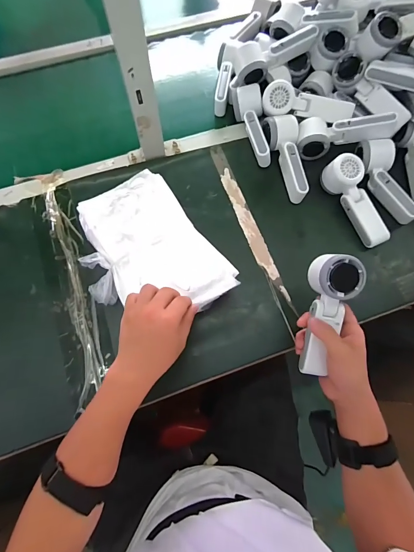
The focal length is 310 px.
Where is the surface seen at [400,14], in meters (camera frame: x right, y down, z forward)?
(0.355, -0.480, 0.562)

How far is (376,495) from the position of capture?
1.212 ft

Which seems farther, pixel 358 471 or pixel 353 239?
pixel 353 239

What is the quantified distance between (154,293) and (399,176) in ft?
1.784

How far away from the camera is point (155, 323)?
1.194ft

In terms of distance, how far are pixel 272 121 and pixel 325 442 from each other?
0.535 meters

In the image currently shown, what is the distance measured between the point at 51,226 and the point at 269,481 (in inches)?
23.16

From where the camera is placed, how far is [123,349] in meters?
0.371

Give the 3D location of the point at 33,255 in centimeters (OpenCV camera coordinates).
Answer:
(-29.5, -3.4, 52.2)

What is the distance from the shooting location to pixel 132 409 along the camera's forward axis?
35.8 cm

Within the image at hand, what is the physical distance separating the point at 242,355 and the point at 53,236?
37.9 centimetres

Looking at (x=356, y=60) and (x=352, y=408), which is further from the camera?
(x=356, y=60)

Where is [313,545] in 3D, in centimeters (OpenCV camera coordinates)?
(11.2, 28.4, 32.4)

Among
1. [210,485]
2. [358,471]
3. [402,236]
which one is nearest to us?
[358,471]

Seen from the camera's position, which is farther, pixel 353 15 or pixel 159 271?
pixel 353 15

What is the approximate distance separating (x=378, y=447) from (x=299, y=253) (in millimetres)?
298

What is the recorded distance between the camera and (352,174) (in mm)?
531

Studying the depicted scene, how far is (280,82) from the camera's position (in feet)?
1.834

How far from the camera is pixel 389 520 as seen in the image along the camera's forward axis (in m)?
0.359

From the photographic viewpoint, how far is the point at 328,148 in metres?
0.567

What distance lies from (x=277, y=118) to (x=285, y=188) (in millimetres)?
130

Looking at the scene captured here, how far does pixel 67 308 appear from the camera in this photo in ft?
1.623

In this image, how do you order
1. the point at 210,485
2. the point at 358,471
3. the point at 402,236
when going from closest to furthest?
the point at 358,471 < the point at 210,485 < the point at 402,236
